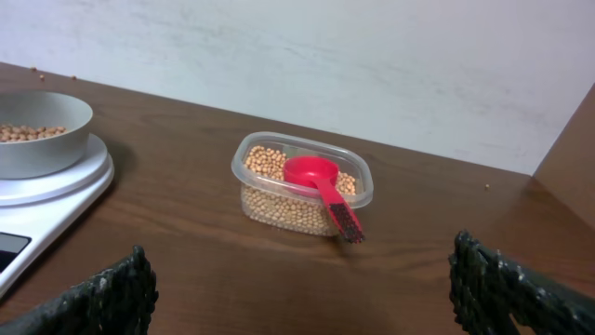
depth from camera for the point at column 28, row 150
Report lengths in cm. 25.8 centimeters
How far away from the viewer does the point at column 477, row 216 sit in cm? 46.5 centimeters
What distance separates the point at column 88, row 311 from the camera in cm? 6.9 centimeters
Guess how far the point at column 310, row 257 is from the lens. Report lengths in cm. 32.3 centimeters
Tell me the distance from the viewpoint to the point at column 575, row 33. Report lengths in cm. 53.1 centimeters
Any idea how far the point at column 575, row 33 is from the point at column 28, row 150 in cm? 80.8 centimeters
How far does the point at column 444, row 34 lie from the point of view of this shot in cm? 53.6 centimeters
